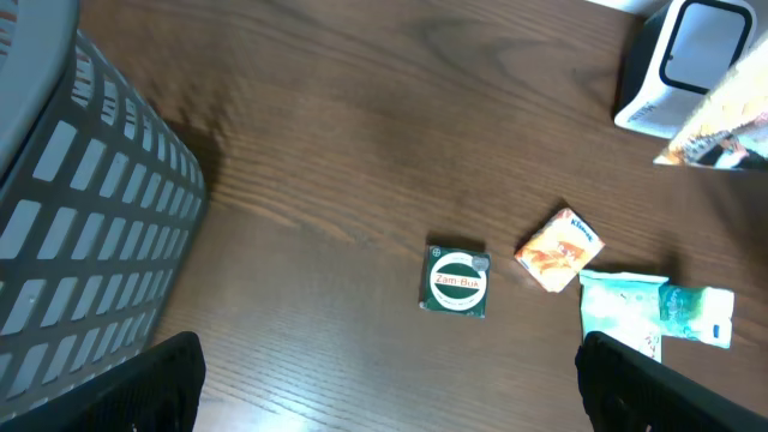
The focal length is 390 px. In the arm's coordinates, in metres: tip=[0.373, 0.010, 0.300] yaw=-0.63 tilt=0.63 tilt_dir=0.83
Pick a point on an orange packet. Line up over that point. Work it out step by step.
Orange packet: pixel (564, 246)
Going straight down, the gripper lands at: (358, 300)
Error right in the picture ≈ 0.202 m
Error up in the picture ≈ 0.056 m
Picture right, in the arm's axes = (cos(yaw), sin(yaw)) = (cos(-0.63), sin(-0.63)) = (0.808, -0.589)
Picture up, in the arm's axes = (-sin(yaw), cos(yaw)) = (0.589, 0.808)
Move = error right × picture right + error up × picture up = 0.202 × (0.808, -0.589) + 0.056 × (0.589, 0.808) = (0.196, -0.074) m
Goal = tip + move = (0.373, 0.010) + (0.196, -0.074) = (0.569, -0.064) m
Length of the move = √(0.196² + (-0.074)²) = 0.210 m
Lined up to begin with (within 0.02 m)? 0.210 ≥ 0.02, so no
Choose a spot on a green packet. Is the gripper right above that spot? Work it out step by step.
Green packet: pixel (628, 299)
Going straight down, the gripper lands at: (358, 300)
Error right in the picture ≈ 0.267 m
Error up in the picture ≈ 0.004 m
Picture right, in the arm's axes = (cos(yaw), sin(yaw)) = (cos(-0.63), sin(-0.63)) = (0.808, -0.589)
Picture up, in the arm's axes = (-sin(yaw), cos(yaw)) = (0.589, 0.808)
Move = error right × picture right + error up × picture up = 0.267 × (0.808, -0.589) + 0.004 × (0.589, 0.808) = (0.218, -0.154) m
Goal = tip + move = (0.373, 0.010) + (0.218, -0.154) = (0.591, -0.144) m
Length of the move = √(0.218² + (-0.154)²) = 0.267 m
Lined up (within 0.02 m)? 0.267 ≥ 0.02, so no
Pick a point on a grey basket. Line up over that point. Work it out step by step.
Grey basket: pixel (102, 187)
Going straight down, the gripper lands at: (358, 300)
Error right in the picture ≈ -0.146 m
Error up in the picture ≈ 0.067 m
Picture right, in the arm's axes = (cos(yaw), sin(yaw)) = (cos(-0.63), sin(-0.63)) = (0.808, -0.589)
Picture up, in the arm's axes = (-sin(yaw), cos(yaw)) = (0.589, 0.808)
Move = error right × picture right + error up × picture up = -0.146 × (0.808, -0.589) + 0.067 × (0.589, 0.808) = (-0.079, 0.140) m
Goal = tip + move = (0.373, 0.010) + (-0.079, 0.140) = (0.294, 0.150) m
Length of the move = √((-0.079)² + 0.140²) = 0.161 m
Lined up to begin with (within 0.02 m)? 0.161 ≥ 0.02, so no
